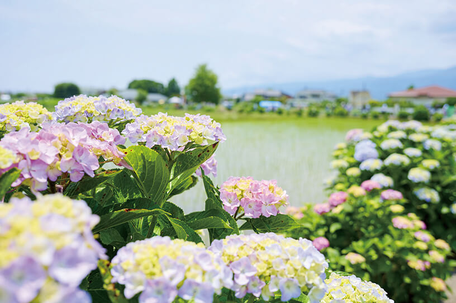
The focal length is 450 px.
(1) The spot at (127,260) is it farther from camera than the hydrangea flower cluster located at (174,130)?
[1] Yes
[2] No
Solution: [2]
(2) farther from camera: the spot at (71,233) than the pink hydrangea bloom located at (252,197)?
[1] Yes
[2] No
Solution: [2]
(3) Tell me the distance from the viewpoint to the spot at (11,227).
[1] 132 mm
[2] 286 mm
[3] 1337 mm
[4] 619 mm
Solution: [4]
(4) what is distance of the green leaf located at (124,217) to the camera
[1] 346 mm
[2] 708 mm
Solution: [2]
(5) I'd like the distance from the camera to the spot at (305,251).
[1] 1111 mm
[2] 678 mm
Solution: [2]
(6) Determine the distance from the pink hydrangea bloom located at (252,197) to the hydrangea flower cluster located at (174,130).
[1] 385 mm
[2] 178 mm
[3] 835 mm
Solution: [2]
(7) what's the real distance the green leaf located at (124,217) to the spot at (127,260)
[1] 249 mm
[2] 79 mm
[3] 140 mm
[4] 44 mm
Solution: [2]
